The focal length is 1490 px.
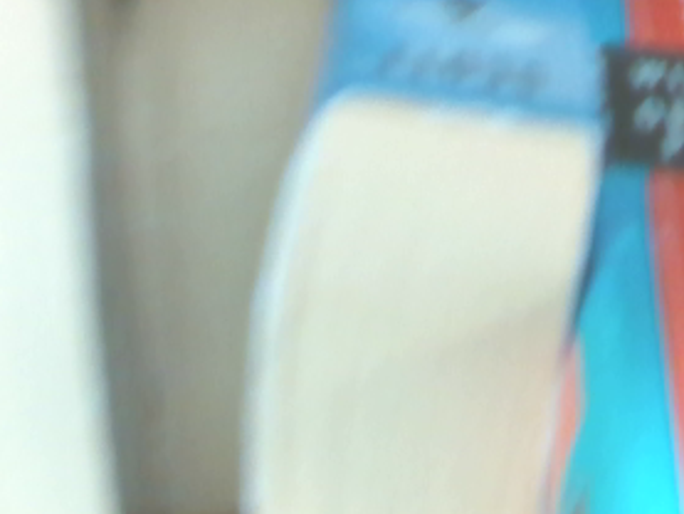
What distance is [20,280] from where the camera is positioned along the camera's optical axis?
14.6cm

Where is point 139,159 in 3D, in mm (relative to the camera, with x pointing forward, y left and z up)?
(215, 29, 14)

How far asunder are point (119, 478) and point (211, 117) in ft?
0.206

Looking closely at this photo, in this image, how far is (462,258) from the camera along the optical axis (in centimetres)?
11.8

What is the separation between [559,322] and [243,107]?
10.1cm

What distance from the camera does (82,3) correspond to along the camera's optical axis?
138mm

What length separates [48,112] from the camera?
0.134 meters

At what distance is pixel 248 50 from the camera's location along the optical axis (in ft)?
0.687

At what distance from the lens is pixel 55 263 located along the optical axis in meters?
0.144

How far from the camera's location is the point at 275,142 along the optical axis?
216 millimetres

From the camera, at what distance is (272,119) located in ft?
0.704

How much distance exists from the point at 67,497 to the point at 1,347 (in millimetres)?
23

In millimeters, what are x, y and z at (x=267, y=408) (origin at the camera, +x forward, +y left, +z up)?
(123, 6, -13)

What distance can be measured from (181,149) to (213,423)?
5.0 cm

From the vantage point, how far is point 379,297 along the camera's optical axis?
0.390 ft

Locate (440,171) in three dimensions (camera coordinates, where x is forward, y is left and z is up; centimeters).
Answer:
(11.6, -0.8, 0.7)
